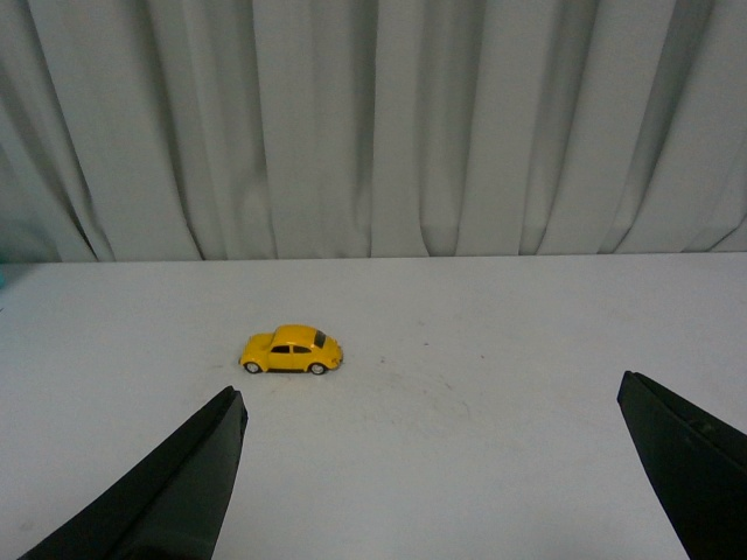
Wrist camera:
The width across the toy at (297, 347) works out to 49 millimeters.
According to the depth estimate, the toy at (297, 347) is 473 millimeters from the camera.
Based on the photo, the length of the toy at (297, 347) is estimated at 104 millimeters.
